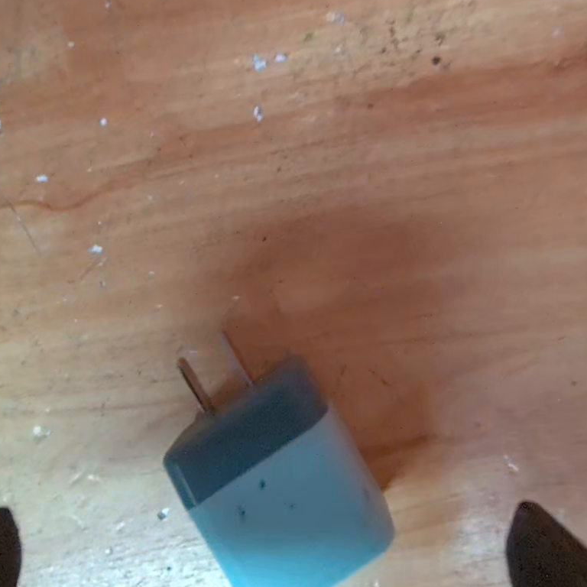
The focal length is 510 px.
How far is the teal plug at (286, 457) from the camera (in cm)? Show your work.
True size: about 4.2 cm
Edge pixels: (190, 515), (343, 424)
Size in pixels = sqrt((343 - 190)^2 + (515 - 424)^2) = 178 px
Distance = focal length * true size / size in pixels = 510 * 4.2 / 178 = 12.0 cm
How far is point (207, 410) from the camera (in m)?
0.142
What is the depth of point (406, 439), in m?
0.145
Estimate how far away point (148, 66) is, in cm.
16.0
